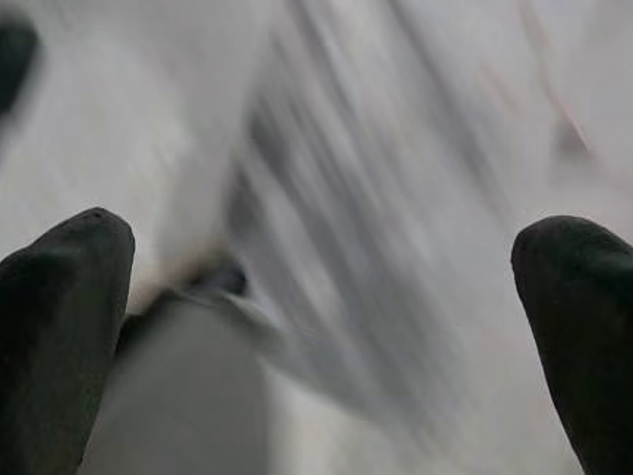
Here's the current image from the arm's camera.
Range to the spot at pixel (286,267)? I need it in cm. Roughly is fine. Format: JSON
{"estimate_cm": 64}

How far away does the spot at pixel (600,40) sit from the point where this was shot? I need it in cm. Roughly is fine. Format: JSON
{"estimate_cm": 66}

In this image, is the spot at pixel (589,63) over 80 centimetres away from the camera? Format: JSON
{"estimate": false}

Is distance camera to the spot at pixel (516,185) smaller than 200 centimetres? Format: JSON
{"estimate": true}

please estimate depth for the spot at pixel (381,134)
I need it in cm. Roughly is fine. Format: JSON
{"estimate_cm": 63}

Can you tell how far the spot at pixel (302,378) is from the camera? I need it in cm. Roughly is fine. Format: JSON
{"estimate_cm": 66}

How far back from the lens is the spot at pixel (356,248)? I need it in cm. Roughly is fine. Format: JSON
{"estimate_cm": 64}

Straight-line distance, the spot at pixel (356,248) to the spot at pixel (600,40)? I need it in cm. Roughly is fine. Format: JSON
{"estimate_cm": 35}

